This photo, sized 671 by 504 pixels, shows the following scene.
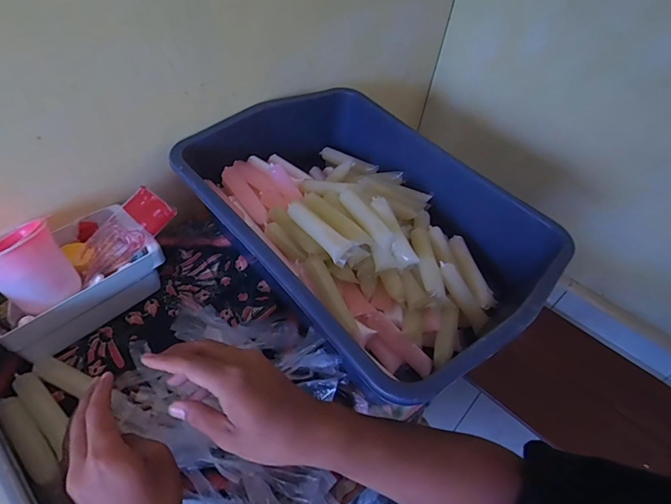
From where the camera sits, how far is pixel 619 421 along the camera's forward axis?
96.4cm

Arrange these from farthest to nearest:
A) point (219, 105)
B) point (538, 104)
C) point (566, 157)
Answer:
point (566, 157) → point (538, 104) → point (219, 105)

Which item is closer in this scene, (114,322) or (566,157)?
(114,322)

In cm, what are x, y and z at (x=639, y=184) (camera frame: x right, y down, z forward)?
(62.4, -13.9, 80.6)

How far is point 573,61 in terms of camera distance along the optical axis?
2.089ft

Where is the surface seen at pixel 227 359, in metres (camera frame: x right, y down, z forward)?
(-0.093, 0.093, 0.339)

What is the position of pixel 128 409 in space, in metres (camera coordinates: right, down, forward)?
(-0.234, 0.178, 0.444)

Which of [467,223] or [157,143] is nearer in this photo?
[157,143]

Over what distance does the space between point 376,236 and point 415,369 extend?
0.601ft

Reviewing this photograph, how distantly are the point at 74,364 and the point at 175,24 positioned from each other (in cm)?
44.2

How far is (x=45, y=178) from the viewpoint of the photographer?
1.524ft

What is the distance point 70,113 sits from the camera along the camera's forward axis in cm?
46.0

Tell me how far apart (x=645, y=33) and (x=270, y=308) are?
0.532 m

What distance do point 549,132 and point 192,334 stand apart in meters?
0.895

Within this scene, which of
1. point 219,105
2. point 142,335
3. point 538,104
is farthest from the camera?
point 538,104

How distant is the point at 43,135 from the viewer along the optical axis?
17.57 inches

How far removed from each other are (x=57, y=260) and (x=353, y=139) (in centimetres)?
48.1

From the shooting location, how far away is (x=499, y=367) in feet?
3.605

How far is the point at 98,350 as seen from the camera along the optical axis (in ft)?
1.651

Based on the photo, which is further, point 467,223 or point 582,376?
point 582,376

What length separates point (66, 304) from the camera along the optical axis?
1.541 feet

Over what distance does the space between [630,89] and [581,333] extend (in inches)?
27.49

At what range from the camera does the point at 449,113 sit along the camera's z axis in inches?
43.03
